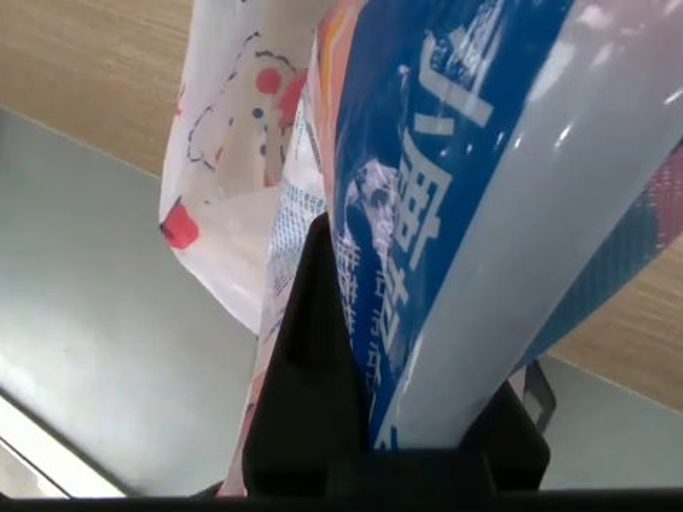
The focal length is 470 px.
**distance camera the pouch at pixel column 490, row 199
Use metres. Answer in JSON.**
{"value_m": 0.049}

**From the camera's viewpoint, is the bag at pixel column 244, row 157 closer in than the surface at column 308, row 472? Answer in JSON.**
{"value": false}

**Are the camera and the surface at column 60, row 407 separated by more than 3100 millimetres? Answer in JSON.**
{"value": false}

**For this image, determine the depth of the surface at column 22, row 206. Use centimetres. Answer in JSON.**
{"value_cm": 144.8}

